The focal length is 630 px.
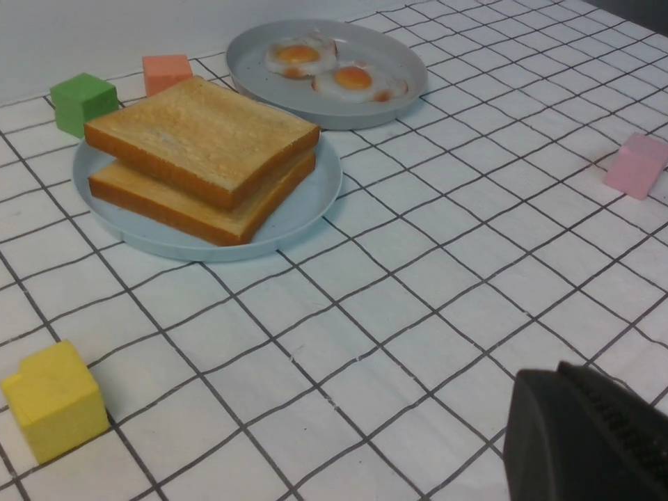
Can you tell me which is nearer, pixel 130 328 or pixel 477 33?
pixel 130 328

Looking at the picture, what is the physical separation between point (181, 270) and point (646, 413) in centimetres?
32.7

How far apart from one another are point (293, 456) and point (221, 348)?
77mm

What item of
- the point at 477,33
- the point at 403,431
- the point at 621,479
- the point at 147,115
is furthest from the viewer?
the point at 477,33

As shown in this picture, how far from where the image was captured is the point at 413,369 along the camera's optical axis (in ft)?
1.173

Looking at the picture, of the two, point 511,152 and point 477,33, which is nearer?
point 511,152

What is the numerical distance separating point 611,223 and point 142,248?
1.154 ft

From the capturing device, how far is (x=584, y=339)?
0.395m

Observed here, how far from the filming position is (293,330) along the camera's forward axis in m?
0.367

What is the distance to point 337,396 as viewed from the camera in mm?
335

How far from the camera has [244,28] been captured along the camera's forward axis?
2.076 ft

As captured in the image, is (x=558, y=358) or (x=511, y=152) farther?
(x=511, y=152)

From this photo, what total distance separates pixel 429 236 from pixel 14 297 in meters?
0.275

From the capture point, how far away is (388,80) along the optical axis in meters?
0.614

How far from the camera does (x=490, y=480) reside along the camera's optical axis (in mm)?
310

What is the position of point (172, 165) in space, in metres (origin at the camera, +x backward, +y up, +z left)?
(-0.397, 0.054, 0.102)

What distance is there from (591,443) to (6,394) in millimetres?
260

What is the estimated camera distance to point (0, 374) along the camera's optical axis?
316 mm

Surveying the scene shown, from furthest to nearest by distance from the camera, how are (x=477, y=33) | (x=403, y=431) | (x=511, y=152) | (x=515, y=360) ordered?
(x=477, y=33) > (x=511, y=152) > (x=515, y=360) > (x=403, y=431)

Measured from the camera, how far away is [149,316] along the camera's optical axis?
36.1cm

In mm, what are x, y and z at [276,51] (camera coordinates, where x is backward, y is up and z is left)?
(-624, 197, 57)

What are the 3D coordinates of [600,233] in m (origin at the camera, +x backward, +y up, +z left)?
(-0.485, 0.013, -0.201)

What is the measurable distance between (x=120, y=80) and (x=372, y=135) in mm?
230
